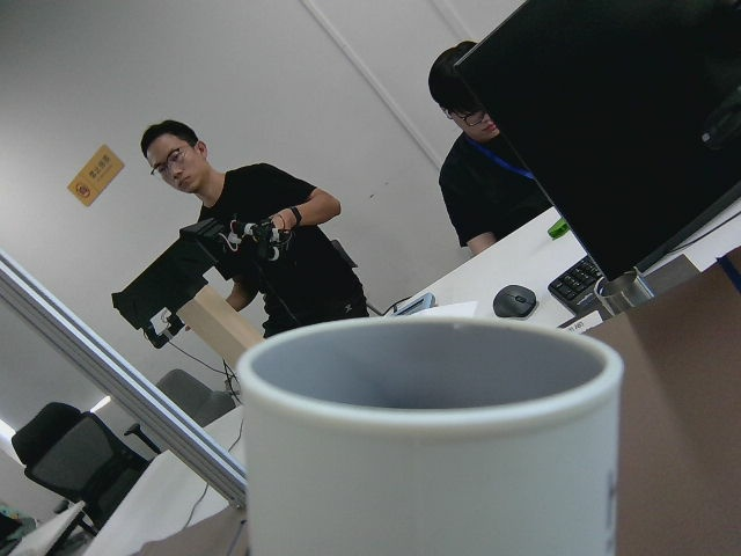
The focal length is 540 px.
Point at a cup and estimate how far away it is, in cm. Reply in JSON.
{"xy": [408, 434], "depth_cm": 9.1}
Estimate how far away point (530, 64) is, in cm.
56.1
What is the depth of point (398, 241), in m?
2.769
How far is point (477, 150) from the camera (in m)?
1.580
